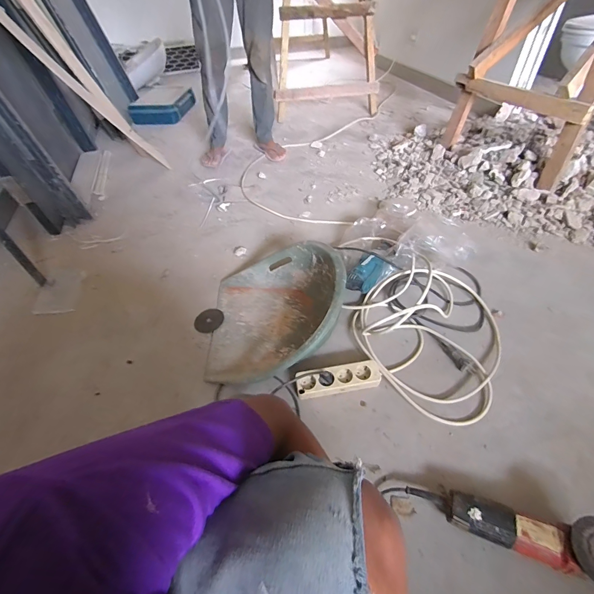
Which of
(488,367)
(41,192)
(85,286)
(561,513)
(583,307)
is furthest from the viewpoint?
(41,192)

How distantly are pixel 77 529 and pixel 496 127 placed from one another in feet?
6.602

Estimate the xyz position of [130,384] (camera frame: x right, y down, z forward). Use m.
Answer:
(-0.429, 0.226, 0.845)

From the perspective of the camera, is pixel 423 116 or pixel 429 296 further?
pixel 423 116

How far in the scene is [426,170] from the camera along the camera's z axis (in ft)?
4.708

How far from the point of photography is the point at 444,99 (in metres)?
2.192

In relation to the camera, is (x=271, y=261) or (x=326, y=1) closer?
(x=271, y=261)

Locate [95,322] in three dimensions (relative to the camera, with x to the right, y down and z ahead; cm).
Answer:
(-61.4, 7.9, 100.1)

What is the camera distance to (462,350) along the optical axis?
0.815m

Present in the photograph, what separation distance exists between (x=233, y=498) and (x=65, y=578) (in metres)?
0.134

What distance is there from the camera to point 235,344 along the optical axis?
90.2 centimetres

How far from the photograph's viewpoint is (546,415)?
2.371ft

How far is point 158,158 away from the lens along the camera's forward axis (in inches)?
64.17

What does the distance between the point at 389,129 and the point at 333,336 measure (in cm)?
146.1

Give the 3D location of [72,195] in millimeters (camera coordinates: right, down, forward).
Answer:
(-868, -394, 1268)

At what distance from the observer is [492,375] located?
0.776 meters

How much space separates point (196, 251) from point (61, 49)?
1.274m

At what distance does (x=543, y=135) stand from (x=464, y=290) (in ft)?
3.079

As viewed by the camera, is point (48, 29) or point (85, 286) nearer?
point (85, 286)

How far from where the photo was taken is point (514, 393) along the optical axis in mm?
749

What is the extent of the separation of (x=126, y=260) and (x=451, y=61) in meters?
2.254

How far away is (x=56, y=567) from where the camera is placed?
133 mm

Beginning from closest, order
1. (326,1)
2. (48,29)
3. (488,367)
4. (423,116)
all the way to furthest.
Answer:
(488,367) → (48,29) → (326,1) → (423,116)
